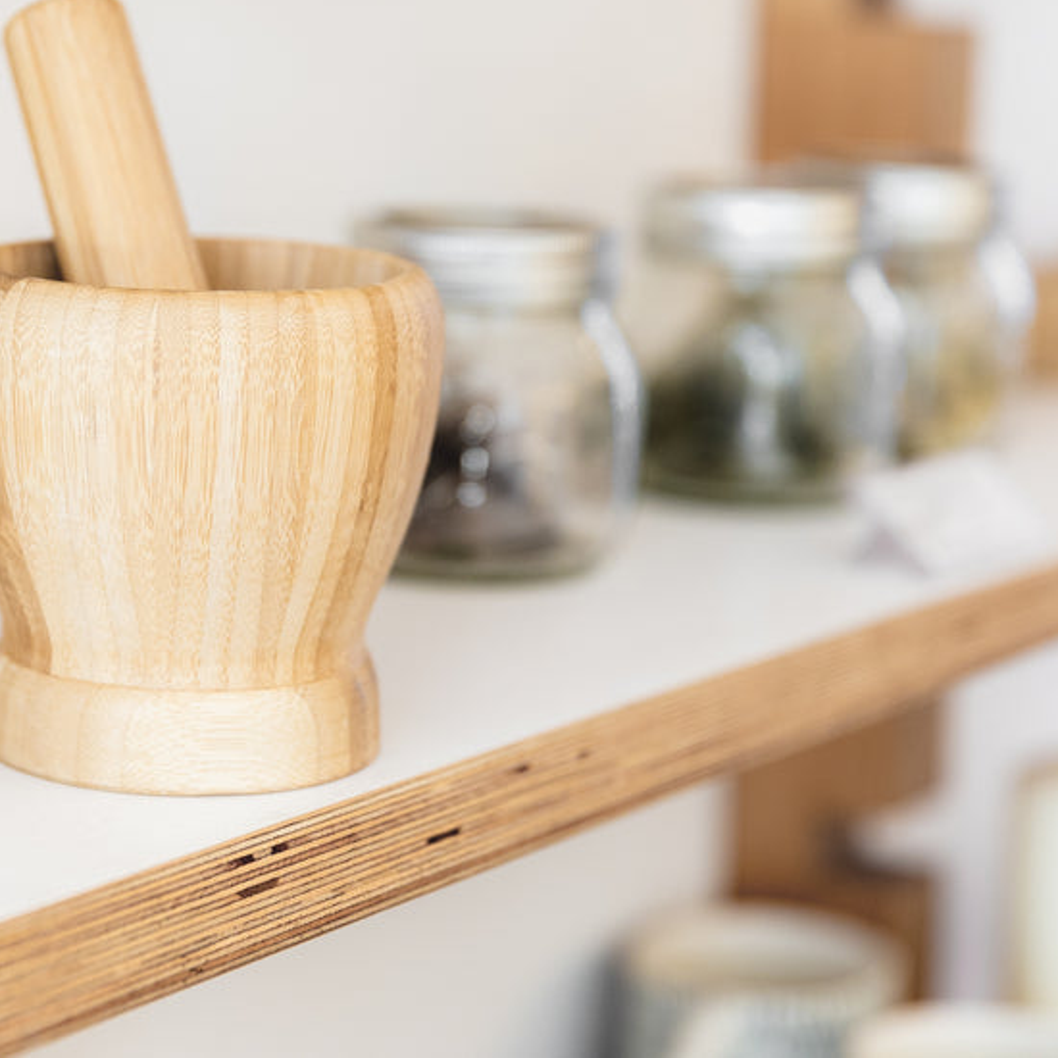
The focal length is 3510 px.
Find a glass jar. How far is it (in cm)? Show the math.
Position in the image: (522, 393)
Edge pixels: (506, 212), (533, 574)
Span in pixels = sqrt((533 - 506)^2 + (574 - 212)^2) = 363 px
Real span ≈ 10.0 cm
Distance = focal length * real span / span in pixels = 3510 * 10.0 / 363 = 96.7 cm
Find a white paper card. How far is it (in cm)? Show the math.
Position in the image: (953, 512)
Edge pixels: (856, 497), (1045, 528)
Span in pixels = sqrt((1045 - 856)^2 + (528 - 497)^2) = 192 px
Real span ≈ 5.5 cm
Distance = focal length * real span / span in pixels = 3510 * 5.5 / 192 = 100.5 cm
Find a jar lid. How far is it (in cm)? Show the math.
Position in the image: (501, 254)
Edge pixels: (358, 231), (616, 272)
Span in pixels = sqrt((616 - 358)^2 + (272 - 231)^2) = 261 px
Real span ≈ 7.1 cm
Distance = focal length * real span / span in pixels = 3510 * 7.1 / 261 = 95.5 cm
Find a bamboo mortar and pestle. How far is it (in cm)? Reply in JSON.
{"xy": [174, 454], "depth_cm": 74.5}
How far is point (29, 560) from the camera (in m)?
0.767
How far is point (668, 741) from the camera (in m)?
0.867
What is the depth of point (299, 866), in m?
0.769
